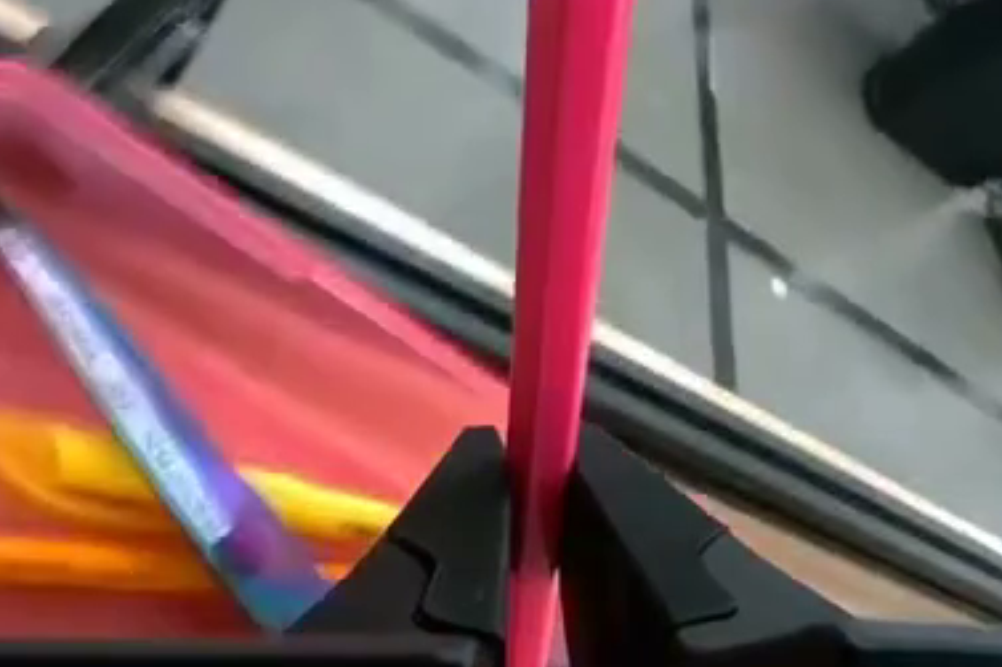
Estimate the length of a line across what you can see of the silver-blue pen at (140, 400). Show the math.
Physical span ~ 1.3 cm
Endpoints: (111, 424), (165, 381)
Span in pixels = sqrt((165 - 111)**2 + (424 - 381)**2) = 69 px
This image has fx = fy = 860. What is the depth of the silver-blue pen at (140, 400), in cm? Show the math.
Distance from the camera = focal length * physical span / span in pixels = 860 * 1.3 / 69 = 16.2 cm
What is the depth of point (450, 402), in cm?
20.5
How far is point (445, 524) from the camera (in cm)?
7.6
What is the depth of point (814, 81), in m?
2.988
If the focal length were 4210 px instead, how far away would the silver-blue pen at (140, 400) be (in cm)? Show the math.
Distance from the camera = focal length * physical span / span in pixels = 4210 * 1.3 / 69 = 79.3 cm
